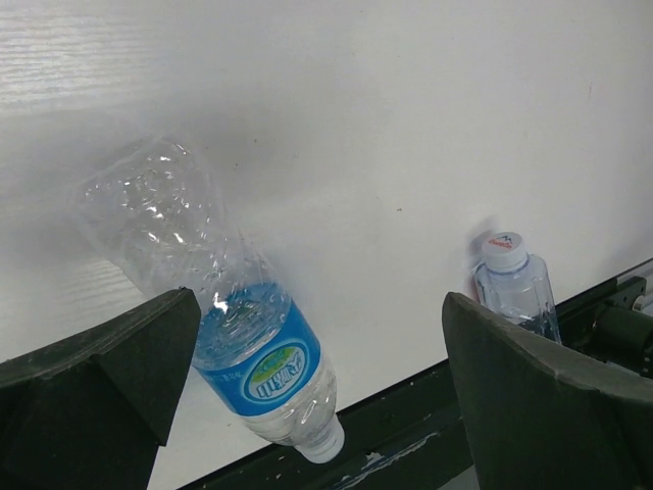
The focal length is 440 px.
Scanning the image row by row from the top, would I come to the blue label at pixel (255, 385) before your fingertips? No.
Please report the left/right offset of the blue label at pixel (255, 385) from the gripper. The off-center distance of the blue label at pixel (255, 385) from the gripper centerline is 3.4 cm to the left.
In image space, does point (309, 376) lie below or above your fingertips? Point (309, 376) appears below the fingertips in the 2D image.
